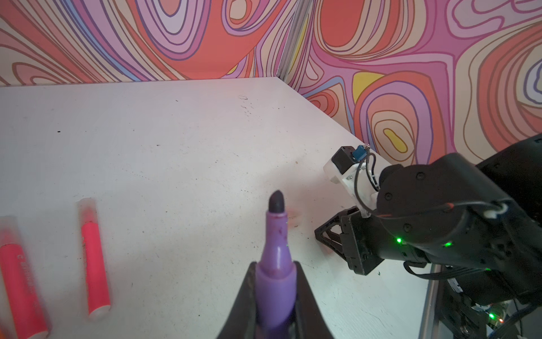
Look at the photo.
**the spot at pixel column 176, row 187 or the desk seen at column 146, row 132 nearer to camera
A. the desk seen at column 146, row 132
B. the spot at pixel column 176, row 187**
B

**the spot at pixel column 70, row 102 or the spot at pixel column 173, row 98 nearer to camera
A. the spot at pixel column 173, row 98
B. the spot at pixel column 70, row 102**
B

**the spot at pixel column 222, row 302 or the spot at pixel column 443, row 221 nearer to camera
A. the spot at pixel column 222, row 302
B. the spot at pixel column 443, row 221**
B

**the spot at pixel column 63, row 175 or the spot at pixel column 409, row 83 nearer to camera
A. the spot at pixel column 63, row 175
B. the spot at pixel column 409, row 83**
A

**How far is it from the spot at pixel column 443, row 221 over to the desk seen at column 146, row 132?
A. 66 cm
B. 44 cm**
B

